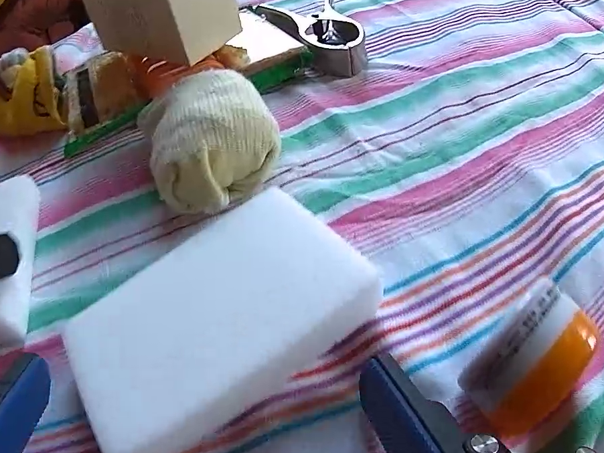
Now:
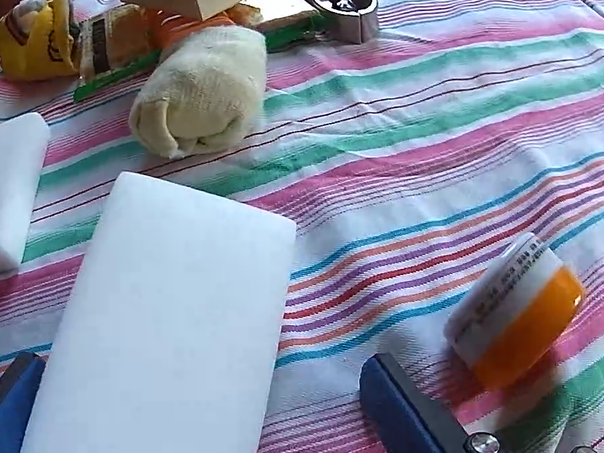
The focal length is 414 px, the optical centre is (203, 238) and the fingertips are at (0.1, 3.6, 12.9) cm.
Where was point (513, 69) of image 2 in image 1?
[505, 87]
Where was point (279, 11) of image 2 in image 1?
[266, 50]
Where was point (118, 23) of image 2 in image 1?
[102, 72]
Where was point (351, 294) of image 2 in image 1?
[371, 346]
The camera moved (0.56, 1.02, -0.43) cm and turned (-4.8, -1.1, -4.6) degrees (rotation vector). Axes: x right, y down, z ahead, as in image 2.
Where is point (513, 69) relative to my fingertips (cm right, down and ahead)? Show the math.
In image 1: (505, 87)
Lens distortion: too large to triangulate
Estimated depth ≈ 17.5 cm
Right of the camera ≈ 18.1 cm
Down from the camera ≈ -9.9 cm
Offset = (right, down, depth) − fingertips = (18.1, -9.9, 17.5) − (0.1, 3.6, 12.9) = (18.0, -13.5, 4.6) cm
Would closing now pinch that exact spot? no
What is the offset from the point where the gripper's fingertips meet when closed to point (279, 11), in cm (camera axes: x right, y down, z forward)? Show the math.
In image 1: (266, 50)
Lens distortion: too large to triangulate
Estimated depth ≈ 22.2 cm
Right of the camera ≈ 4.6 cm
Down from the camera ≈ -13.9 cm
Offset = (right, down, depth) − fingertips = (4.6, -13.9, 22.2) − (0.1, 3.6, 12.9) = (4.5, -17.5, 9.3) cm
Would closing now pinch that exact spot? no
